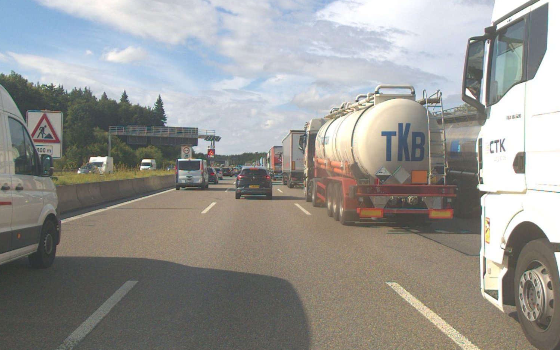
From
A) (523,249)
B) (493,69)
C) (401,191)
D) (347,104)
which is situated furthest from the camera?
(347,104)

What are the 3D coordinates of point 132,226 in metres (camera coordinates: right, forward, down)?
(-3.85, 15.62, 1.27)

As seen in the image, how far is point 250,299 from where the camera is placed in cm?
698

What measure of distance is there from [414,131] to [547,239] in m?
9.36

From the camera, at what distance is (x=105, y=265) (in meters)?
9.21

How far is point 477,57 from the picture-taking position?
21.8 ft

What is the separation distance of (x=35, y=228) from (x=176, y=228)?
676cm

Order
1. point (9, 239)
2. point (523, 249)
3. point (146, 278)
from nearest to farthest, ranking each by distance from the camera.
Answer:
point (523, 249)
point (9, 239)
point (146, 278)

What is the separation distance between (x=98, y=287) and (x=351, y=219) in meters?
8.78

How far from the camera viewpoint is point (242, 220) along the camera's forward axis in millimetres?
17224

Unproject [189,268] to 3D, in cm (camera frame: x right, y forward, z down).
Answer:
(-139, 918, 136)

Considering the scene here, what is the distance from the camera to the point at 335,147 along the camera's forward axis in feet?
64.1

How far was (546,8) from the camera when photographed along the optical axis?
5.20 metres

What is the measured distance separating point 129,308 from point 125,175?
2863 cm

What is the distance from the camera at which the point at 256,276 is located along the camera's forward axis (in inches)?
337

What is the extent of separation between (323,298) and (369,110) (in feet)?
30.4

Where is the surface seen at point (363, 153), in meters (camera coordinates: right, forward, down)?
(2.06, 14.92, -0.50)

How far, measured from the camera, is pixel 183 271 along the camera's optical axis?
880 centimetres

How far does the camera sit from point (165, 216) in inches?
729

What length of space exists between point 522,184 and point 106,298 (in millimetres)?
4737

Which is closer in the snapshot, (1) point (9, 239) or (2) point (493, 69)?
(2) point (493, 69)

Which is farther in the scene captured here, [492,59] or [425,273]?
[425,273]

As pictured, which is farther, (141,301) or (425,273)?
(425,273)
